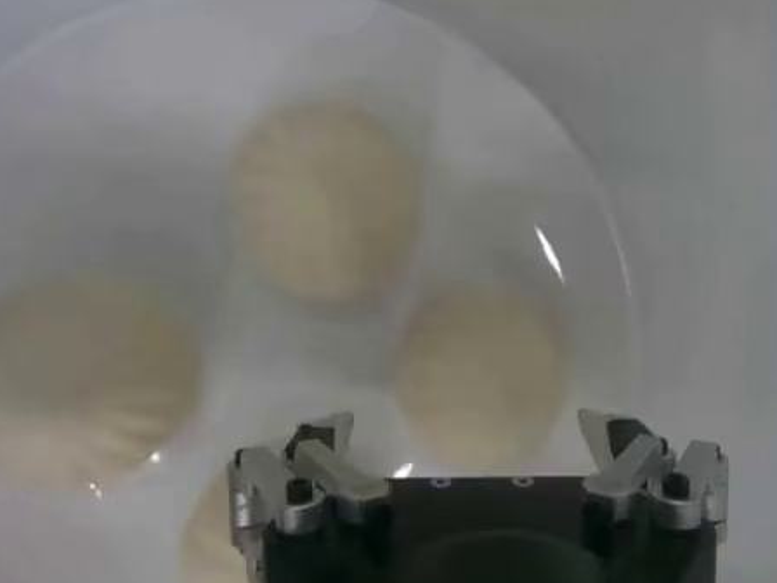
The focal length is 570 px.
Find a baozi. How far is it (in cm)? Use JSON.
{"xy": [323, 198], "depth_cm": 25.2}
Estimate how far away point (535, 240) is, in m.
0.272
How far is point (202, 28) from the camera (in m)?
0.222
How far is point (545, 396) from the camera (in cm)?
28.2
